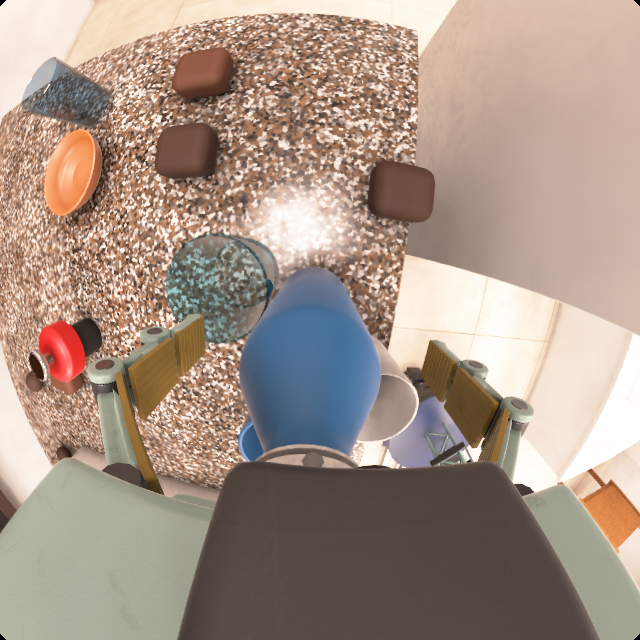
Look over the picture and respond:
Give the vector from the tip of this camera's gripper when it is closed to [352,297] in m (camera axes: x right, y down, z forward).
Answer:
(0.038, -0.045, 0.085)

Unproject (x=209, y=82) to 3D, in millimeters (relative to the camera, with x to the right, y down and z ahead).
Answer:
(-111, -238, 180)

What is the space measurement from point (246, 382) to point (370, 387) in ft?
0.169

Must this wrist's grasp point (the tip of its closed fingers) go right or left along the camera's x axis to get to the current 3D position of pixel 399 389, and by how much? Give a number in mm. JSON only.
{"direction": "right", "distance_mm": 83}

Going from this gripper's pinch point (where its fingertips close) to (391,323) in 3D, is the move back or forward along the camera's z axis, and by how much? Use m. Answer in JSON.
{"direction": "forward", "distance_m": 0.095}

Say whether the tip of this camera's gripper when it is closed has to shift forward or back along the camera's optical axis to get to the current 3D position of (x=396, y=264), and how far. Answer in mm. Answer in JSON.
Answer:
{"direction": "forward", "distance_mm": 74}

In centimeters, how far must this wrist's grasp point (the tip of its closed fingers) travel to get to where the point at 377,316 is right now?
11.6

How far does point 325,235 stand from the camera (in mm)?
269

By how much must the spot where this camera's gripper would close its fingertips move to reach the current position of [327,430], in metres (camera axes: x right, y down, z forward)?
(0.005, 0.012, -0.128)

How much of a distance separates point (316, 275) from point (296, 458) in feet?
0.558

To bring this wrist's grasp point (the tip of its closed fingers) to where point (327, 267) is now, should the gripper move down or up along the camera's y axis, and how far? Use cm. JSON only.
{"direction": "up", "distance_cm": 7.6}

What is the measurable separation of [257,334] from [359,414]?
0.056m

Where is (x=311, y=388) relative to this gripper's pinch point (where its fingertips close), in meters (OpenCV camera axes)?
(0.000, 0.002, -0.117)

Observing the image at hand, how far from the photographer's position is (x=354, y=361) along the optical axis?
0.104 m

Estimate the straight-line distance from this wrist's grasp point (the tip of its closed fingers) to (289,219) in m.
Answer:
0.140

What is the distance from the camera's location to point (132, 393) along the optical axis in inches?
4.69

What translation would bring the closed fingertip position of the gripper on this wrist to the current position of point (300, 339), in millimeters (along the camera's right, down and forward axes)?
(-5, -13, -100)

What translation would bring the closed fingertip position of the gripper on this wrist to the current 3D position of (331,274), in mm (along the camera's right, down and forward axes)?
(13, -64, 47)

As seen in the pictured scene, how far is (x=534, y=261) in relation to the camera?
197mm

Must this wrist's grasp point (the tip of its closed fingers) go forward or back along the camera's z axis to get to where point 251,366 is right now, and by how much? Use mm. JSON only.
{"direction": "back", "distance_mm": 96}
